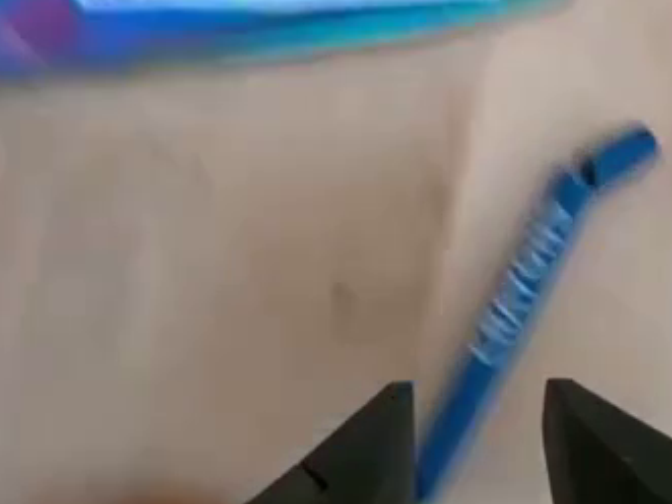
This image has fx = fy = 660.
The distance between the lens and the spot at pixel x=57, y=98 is 12.0 centimetres.
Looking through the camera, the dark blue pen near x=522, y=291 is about 12.2 centimetres away.
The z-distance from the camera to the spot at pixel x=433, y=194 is 12.3 centimetres.
